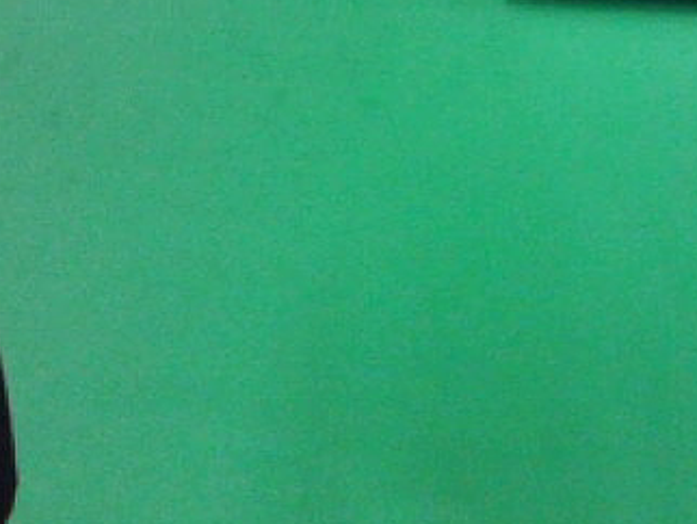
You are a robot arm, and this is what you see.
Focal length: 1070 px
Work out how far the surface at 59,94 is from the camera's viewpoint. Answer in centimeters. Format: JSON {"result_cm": 50.2}
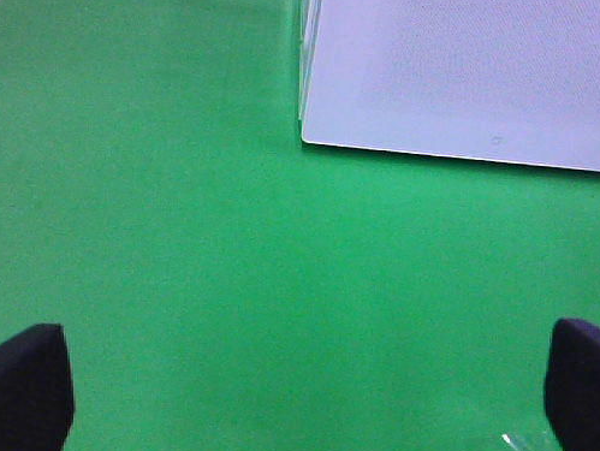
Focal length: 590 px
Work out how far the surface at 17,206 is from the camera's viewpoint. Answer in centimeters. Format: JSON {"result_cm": 47.2}
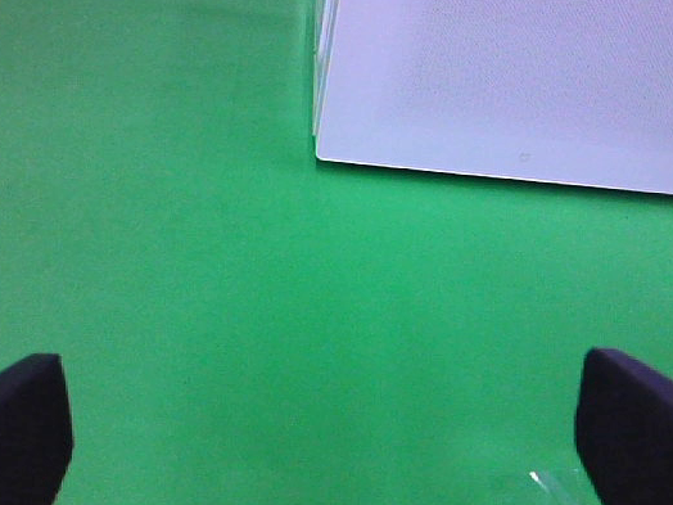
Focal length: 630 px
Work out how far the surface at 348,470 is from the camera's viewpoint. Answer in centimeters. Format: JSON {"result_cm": 37.5}
